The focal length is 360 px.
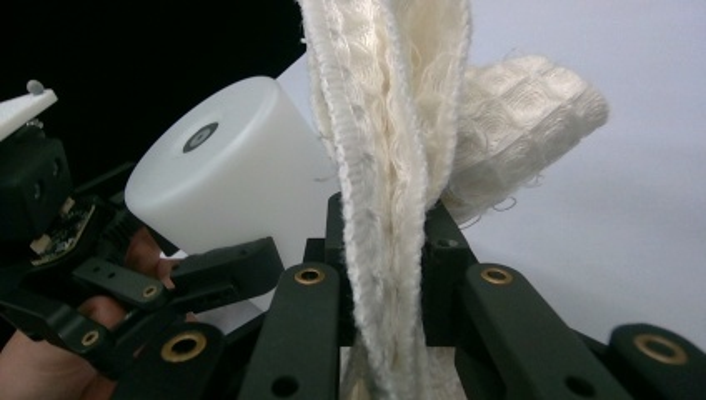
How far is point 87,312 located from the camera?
0.142 metres

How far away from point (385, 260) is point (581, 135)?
72 mm

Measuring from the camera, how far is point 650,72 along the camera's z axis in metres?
0.212

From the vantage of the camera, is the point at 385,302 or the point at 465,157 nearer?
the point at 385,302

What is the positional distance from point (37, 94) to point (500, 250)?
235 millimetres

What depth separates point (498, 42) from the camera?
312 mm

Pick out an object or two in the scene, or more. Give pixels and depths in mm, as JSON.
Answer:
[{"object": "folded cloth", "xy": [387, 167], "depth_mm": 80}, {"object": "cup", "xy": [225, 177], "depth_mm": 139}]

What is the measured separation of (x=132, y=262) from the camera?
188mm

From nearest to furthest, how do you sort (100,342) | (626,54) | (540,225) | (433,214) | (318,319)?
(318,319) < (433,214) < (100,342) < (540,225) < (626,54)

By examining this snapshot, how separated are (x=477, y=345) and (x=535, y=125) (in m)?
0.061

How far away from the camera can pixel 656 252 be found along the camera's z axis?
152 mm

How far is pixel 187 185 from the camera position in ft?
0.453

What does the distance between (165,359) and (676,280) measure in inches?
7.09

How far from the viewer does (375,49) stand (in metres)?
0.082

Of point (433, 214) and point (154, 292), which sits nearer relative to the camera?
point (433, 214)

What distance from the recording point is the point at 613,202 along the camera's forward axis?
0.174 metres

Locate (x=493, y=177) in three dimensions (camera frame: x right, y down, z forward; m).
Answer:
(0.040, -0.006, 0.102)

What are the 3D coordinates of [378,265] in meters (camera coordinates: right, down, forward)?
(0.005, 0.014, 0.075)
